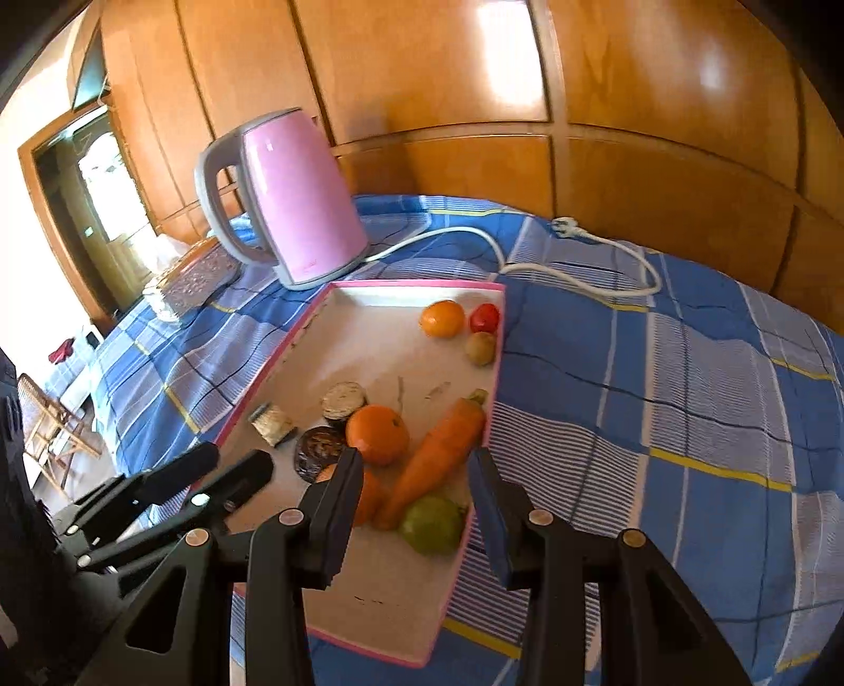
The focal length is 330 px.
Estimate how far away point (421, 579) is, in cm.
15.2
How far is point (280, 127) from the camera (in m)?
0.271
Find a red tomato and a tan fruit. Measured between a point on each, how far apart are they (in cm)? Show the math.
Red tomato: pixel (483, 317), depth ≈ 26.1 cm
Tan fruit: pixel (481, 347), depth ≈ 24.7 cm
Offset in the image plane ≈ 2.6 cm
Depth offset = 26.1 - 24.7 = 1.4 cm
Straight-line distance = √(offset in the image plane² + depth offset²) = √(2.6² + 1.4²) = 3.0 cm
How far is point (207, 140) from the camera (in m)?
0.550
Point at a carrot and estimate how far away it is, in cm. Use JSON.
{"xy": [437, 454], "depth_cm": 18.1}
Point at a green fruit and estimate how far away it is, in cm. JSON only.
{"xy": [432, 523], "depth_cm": 15.1}
